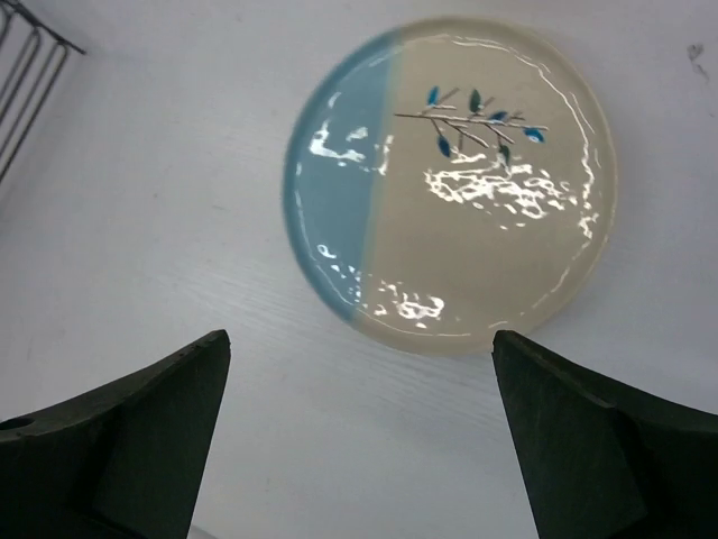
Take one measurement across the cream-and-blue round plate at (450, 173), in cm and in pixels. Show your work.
Real size ≈ 20.8 cm
Opposite edges: (298, 261), (600, 110)
Size in the image = sqrt((600 - 298)^2 + (261 - 110)^2) = 338 px
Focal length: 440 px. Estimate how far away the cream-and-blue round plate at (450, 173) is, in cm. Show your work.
Depth = focal length * real size / size in the image = 440 * 20.8 / 338 = 27.1 cm
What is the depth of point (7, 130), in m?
0.41
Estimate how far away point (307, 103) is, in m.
0.29
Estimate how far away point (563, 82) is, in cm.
25.7
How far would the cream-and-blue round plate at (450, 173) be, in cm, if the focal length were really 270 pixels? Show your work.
Depth = focal length * real size / size in the image = 270 * 20.8 / 338 = 16.6 cm
